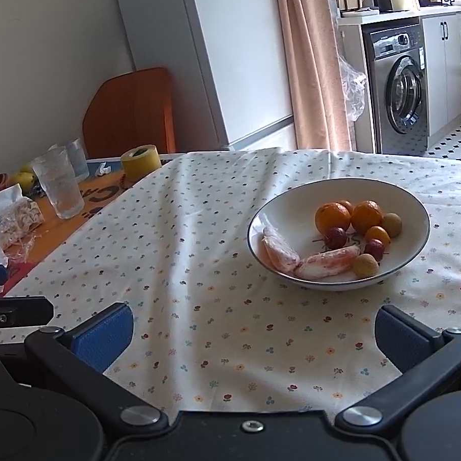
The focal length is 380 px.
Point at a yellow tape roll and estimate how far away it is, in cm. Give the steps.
Pixel: (140, 161)
Opposite edges: (123, 171), (158, 153)
Size in the image = √((158 - 123)² + (171 - 153)²) = 39 px
True size ≈ 8.2 cm
Distance = focal length × true size / size in the image = 380 × 8.2 / 39 = 79.9 cm
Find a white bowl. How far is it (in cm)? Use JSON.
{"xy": [277, 216], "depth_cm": 47.6}
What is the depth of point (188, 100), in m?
1.285
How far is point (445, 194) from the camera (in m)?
0.486
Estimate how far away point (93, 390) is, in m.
0.062
